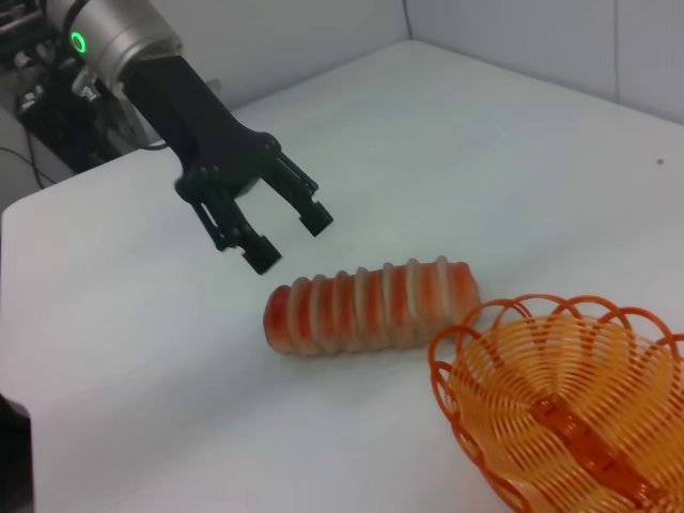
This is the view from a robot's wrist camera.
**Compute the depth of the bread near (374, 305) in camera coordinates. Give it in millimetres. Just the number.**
452

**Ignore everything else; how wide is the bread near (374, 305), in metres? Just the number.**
0.060

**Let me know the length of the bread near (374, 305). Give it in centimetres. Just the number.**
15.7

